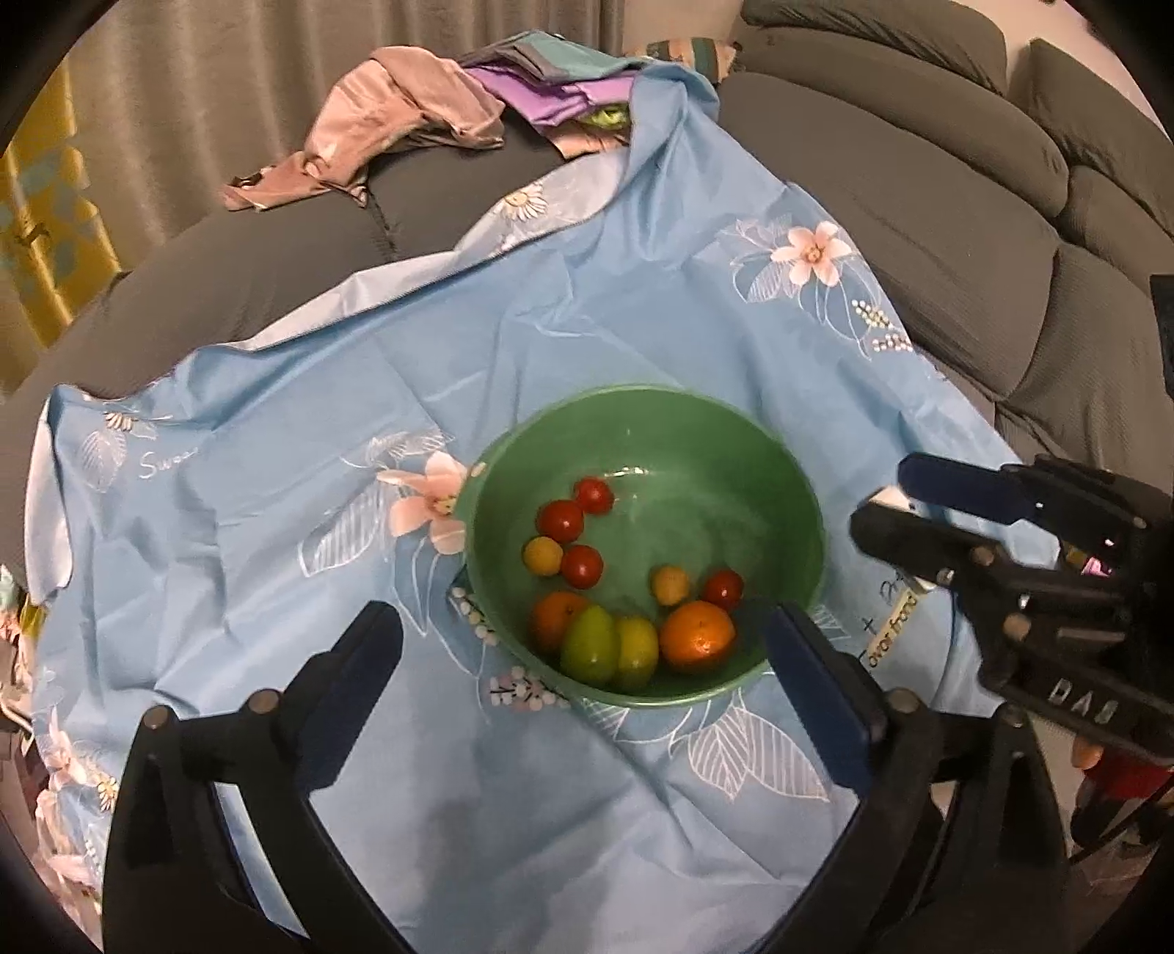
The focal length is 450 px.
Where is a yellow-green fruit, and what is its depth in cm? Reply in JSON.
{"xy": [588, 657], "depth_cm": 22.1}
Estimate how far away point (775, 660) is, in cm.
9.9
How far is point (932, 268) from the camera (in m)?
0.455
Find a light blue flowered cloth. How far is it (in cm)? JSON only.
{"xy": [218, 518], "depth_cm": 31.9}
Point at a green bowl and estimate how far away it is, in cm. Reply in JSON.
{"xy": [711, 492], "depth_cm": 32.8}
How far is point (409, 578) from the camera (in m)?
0.282
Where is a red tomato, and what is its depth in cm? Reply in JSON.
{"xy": [560, 521], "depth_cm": 30.4}
